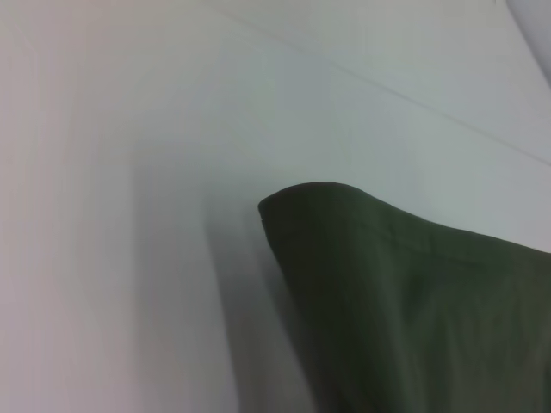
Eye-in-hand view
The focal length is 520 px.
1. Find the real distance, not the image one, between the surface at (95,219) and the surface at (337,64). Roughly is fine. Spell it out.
Two hundred sixty millimetres.
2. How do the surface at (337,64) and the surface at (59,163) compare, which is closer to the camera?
The surface at (59,163).
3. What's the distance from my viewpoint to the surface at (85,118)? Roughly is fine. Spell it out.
Two hundred twenty-nine millimetres.
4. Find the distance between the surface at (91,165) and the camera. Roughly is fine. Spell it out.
Two hundred nineteen millimetres.
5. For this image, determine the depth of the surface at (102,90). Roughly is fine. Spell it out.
Two hundred forty-three millimetres.
